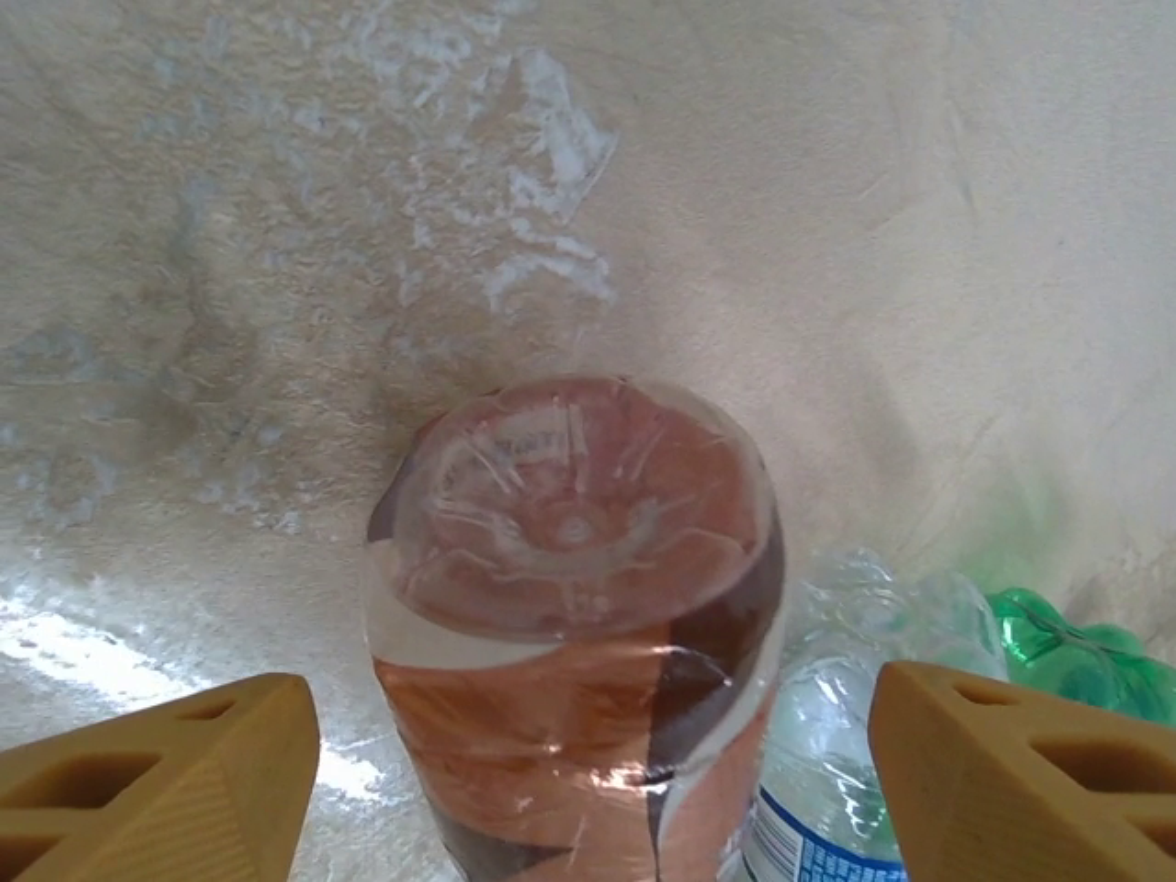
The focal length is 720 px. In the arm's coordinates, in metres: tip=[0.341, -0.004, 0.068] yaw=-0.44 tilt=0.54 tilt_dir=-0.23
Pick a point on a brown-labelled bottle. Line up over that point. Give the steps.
Brown-labelled bottle: pixel (579, 607)
Where the gripper would land: (586, 697)
Error right in the picture ≈ -0.004 m
Error up in the picture ≈ 0.018 m
Picture right, in the arm's axes = (cos(yaw), sin(yaw)) = (cos(-0.44), sin(-0.44)) = (0.905, -0.426)
Picture up, in the arm's axes = (-sin(yaw), cos(yaw)) = (0.426, 0.905)
Move = error right × picture right + error up × picture up = -0.004 × (0.905, -0.426) + 0.018 × (0.426, 0.905) = (0.004, 0.018) m
Goal = tip + move = (0.341, -0.004) + (0.004, 0.018) = (0.345, 0.014) m
Distance to move = √(0.004² + 0.018²) = 0.018 m
Lined up already (within 0.02 m)? 0.018 < 0.02, so yes
